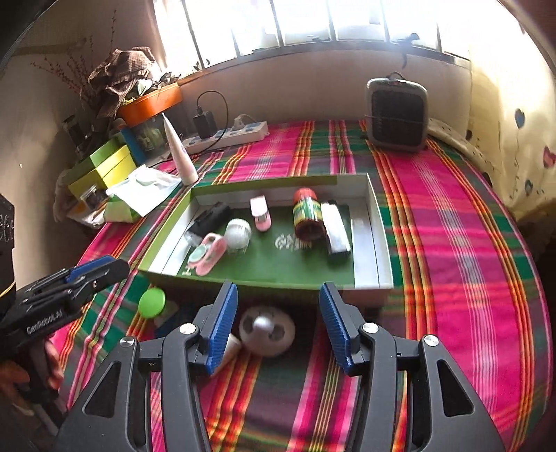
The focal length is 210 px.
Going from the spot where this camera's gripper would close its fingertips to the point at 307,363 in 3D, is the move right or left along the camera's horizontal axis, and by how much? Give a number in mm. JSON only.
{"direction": "right", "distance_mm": 22}

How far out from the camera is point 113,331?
182 millimetres

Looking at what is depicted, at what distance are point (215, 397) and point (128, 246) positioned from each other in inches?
10.72

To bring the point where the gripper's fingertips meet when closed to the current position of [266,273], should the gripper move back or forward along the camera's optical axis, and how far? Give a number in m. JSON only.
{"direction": "forward", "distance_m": 0.076}

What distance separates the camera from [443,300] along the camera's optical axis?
0.142 metres

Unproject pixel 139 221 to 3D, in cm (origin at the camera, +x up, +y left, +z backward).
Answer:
(2.2, 24.8, -33.2)

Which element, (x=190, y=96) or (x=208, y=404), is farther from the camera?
(x=190, y=96)

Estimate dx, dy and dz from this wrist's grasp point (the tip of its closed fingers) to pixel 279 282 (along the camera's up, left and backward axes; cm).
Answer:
(-0.9, -0.2, -6.6)

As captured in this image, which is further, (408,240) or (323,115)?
(323,115)

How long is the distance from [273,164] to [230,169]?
8.1cm

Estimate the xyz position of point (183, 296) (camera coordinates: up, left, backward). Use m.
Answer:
(-0.066, 0.097, -0.202)

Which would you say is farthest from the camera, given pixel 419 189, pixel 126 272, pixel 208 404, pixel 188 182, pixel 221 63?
pixel 221 63

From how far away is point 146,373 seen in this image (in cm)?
6.1

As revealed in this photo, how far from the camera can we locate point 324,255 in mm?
206

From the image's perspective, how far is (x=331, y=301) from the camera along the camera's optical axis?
9.8 centimetres

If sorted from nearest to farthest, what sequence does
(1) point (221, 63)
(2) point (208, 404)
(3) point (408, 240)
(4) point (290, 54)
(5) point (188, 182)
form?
(2) point (208, 404)
(3) point (408, 240)
(5) point (188, 182)
(4) point (290, 54)
(1) point (221, 63)

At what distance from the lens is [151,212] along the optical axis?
342mm

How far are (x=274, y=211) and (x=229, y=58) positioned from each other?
562mm

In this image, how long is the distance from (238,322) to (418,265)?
0.177m

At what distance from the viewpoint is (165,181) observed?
0.384m

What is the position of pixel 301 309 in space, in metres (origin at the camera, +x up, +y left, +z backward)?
(-0.064, -0.021, -0.173)

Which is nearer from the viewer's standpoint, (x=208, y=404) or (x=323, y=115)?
(x=208, y=404)

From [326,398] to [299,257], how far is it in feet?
0.439

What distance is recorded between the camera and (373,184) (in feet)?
0.893

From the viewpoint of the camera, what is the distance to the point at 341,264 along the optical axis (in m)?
0.194

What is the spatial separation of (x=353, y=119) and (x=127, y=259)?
0.580 m

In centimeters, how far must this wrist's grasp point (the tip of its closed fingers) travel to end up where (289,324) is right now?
3.7
